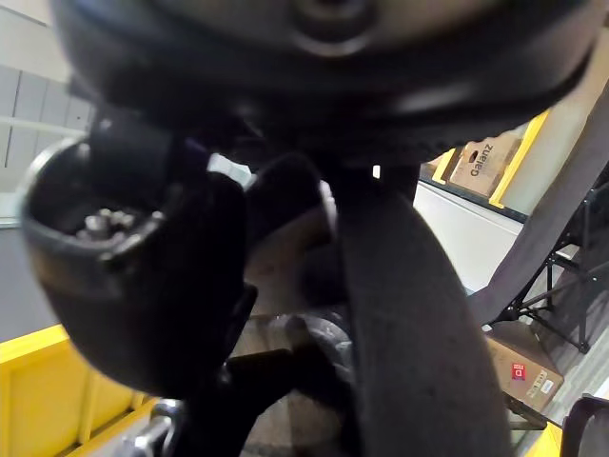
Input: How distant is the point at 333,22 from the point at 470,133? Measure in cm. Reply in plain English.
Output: It comes to 3.7 cm.
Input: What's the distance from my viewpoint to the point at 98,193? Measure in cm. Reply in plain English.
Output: I'd say 5.0 cm.
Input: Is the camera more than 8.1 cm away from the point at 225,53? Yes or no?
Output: no
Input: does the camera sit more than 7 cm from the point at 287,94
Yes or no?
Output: no
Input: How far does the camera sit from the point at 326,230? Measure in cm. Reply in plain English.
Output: The point at 326,230 sits about 6.3 cm away.
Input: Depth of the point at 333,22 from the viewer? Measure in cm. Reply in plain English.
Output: Approximately 4.3 cm.
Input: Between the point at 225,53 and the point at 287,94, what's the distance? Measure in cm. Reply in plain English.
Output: Around 1.1 cm.
